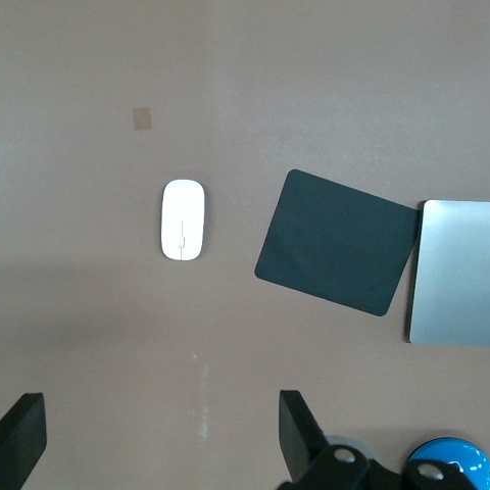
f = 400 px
1. Does the mouse at 182,211 surpass 1.4 inches in width? Write 1 for yes and 0 for no.
1
2. Need the mouse at 182,211's length. In inches, please.
4.4
